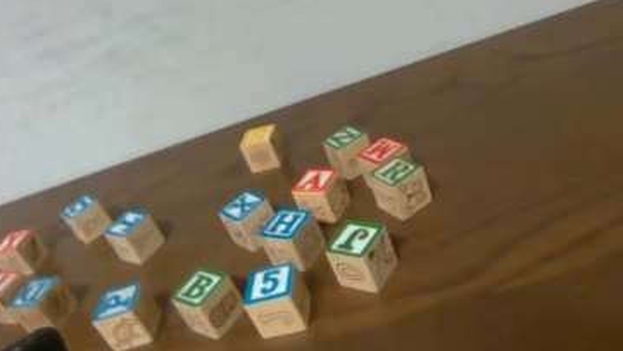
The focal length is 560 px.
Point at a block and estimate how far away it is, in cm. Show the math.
Location: (206, 299)
Opposite edges: (187, 280), (232, 325)
Span in pixels = √((232 - 187)² + (325 - 280)²) = 64 px
Real span ≈ 4.1 cm
Depth = focal length × real span / span in pixels = 560 × 4.1 / 64 = 35.9 cm
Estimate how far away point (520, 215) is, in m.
0.360
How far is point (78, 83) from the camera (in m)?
0.601
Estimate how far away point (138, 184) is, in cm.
58.6
